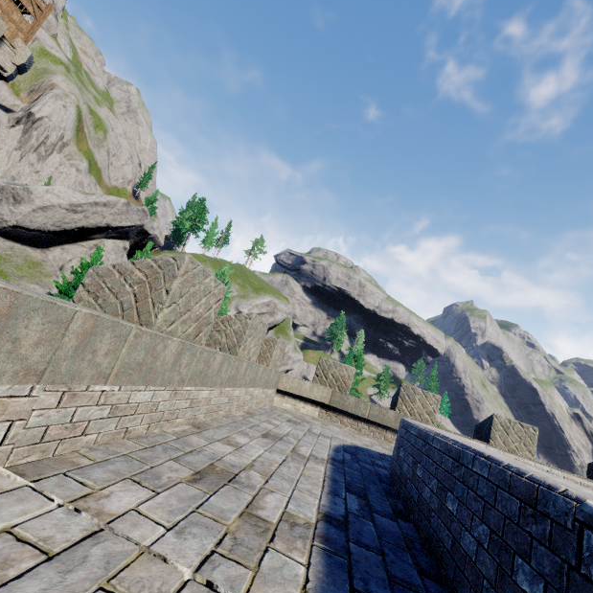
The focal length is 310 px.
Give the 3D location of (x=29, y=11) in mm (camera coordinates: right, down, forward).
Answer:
(-22991, -24440, 25767)

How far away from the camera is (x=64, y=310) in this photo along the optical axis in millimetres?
2001

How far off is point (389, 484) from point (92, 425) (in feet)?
14.4

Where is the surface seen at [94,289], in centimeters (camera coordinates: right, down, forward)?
(-244, -8, 367)

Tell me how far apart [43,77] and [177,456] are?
76.4 meters

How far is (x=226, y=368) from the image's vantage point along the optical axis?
16.5 ft

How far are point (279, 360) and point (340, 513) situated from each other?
23.2 feet

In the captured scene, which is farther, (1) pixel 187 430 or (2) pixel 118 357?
(1) pixel 187 430

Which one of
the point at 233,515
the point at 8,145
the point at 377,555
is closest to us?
the point at 233,515

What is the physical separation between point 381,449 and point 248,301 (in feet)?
128

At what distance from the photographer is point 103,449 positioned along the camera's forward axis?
260cm

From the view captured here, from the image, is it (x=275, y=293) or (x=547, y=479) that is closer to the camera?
(x=547, y=479)

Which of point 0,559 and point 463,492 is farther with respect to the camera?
point 463,492

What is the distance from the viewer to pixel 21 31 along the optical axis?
2546 centimetres

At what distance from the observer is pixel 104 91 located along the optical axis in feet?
244

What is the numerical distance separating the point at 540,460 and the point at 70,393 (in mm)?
108301

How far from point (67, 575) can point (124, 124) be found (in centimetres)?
9324

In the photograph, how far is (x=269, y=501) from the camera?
278 centimetres

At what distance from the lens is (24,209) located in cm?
3132

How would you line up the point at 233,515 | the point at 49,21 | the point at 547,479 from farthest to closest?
the point at 49,21, the point at 233,515, the point at 547,479

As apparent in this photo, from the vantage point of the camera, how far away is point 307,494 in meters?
3.23

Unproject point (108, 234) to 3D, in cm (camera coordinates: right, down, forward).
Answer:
(-2362, -782, 3814)

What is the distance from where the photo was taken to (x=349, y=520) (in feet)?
9.76
